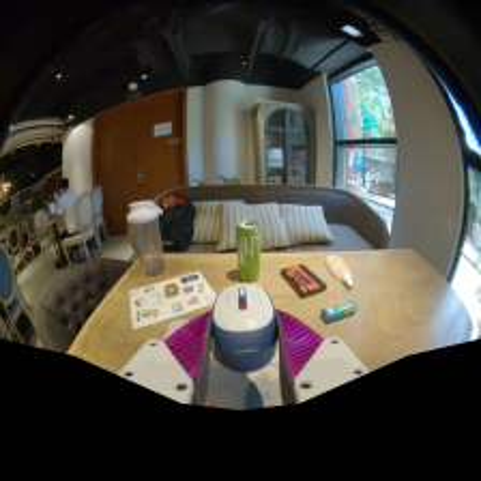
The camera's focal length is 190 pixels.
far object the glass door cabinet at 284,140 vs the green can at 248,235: the glass door cabinet
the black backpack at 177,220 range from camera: 1.345 meters
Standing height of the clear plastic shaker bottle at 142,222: 0.209 meters
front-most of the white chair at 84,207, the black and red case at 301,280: the black and red case
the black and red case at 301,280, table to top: 0.016 meters
